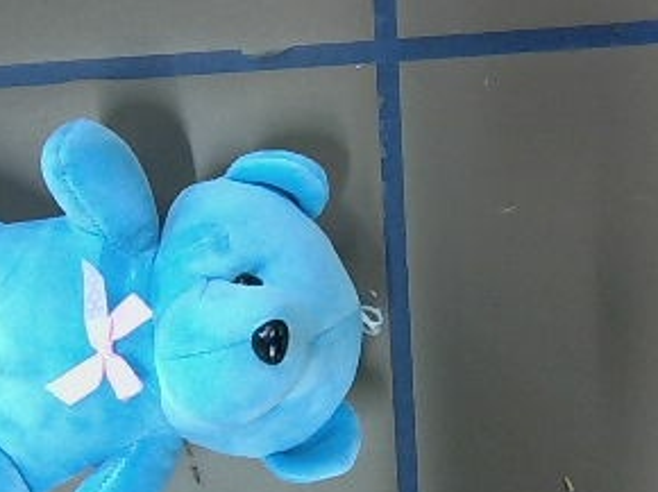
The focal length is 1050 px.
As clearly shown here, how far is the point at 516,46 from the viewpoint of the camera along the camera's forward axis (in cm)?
46.5

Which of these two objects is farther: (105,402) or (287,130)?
(287,130)

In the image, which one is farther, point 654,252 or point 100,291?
point 654,252

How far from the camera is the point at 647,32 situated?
46.3 cm

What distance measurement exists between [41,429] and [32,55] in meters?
0.167

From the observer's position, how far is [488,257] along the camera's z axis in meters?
0.475

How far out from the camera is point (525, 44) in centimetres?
46.4

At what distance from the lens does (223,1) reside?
1.530 ft

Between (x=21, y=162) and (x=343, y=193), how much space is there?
0.478ft

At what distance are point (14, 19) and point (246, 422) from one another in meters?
0.209

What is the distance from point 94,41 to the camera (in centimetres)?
47.0

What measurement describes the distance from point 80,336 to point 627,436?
25.1 centimetres

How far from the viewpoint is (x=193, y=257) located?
1.365 ft

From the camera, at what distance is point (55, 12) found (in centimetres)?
46.9

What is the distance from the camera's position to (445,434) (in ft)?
1.588

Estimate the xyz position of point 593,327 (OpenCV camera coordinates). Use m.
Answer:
(0.121, 0.037, 0.477)

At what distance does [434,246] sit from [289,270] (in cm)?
8.6

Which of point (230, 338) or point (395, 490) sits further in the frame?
point (395, 490)

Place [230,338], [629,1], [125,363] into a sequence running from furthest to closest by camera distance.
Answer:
[629,1], [125,363], [230,338]

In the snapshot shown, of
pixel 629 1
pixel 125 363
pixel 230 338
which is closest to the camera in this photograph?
pixel 230 338

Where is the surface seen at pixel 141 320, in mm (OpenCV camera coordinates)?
(-75, 30, 421)

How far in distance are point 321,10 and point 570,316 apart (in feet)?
0.580

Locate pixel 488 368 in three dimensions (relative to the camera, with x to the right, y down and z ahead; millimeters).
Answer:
(74, 56, 480)
